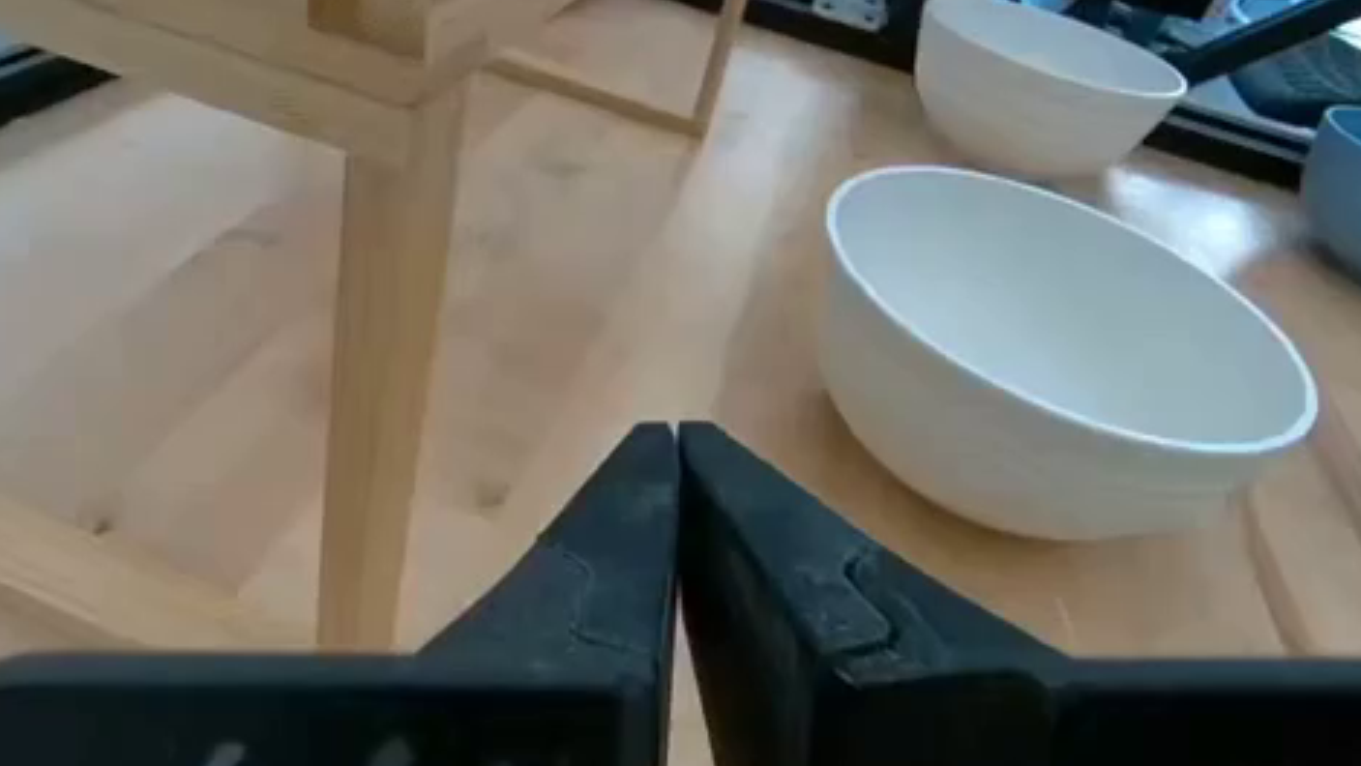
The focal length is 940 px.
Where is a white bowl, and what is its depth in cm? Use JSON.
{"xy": [1156, 390], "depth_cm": 30.4}
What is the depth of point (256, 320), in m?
0.30
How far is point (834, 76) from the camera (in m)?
0.62
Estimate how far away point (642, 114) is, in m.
0.50
